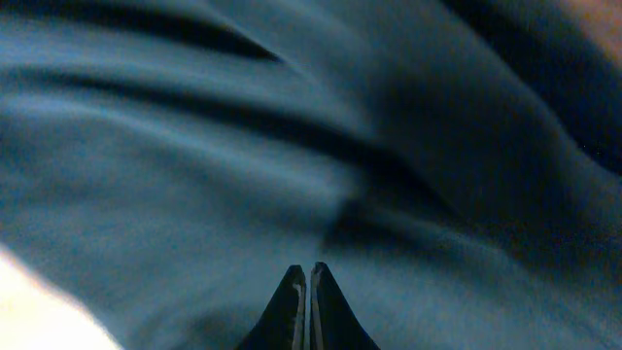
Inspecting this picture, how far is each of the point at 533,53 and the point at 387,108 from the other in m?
0.043

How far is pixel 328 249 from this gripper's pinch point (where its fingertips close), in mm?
22

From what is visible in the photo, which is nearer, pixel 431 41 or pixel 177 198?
pixel 431 41

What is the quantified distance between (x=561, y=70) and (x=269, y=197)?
98 millimetres

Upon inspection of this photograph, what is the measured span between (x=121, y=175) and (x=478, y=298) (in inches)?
5.45

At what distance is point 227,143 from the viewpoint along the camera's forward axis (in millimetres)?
111

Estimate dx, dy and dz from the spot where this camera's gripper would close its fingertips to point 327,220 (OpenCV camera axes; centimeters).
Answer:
(0.7, -1.8, 1.8)

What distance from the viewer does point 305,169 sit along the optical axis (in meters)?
0.110

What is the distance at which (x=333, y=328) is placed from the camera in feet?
0.193

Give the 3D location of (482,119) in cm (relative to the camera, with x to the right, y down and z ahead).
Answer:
(5.4, -1.7, 9.8)

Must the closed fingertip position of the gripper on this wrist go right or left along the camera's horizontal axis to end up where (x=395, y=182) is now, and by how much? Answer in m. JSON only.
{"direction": "right", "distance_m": 0.030}

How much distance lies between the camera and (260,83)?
4.13 inches

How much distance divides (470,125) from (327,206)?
5.3 centimetres

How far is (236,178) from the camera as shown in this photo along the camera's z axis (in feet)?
0.372

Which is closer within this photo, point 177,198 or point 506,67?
point 506,67

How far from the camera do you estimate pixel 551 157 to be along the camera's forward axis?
98 millimetres

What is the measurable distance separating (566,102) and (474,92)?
26 mm

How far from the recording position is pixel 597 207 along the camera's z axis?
0.323 feet

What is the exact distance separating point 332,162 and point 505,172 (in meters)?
0.056

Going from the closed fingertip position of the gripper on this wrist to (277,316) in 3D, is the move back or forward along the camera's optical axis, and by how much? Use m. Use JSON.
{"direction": "back", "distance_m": 0.032}

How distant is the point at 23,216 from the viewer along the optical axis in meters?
0.127

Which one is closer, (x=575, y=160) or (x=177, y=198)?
(x=575, y=160)

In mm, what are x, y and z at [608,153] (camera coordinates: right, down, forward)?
(91, -6, 94)

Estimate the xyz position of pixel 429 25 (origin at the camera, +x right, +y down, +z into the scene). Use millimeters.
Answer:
(36, -43, 92)

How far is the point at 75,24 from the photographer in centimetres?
10.5
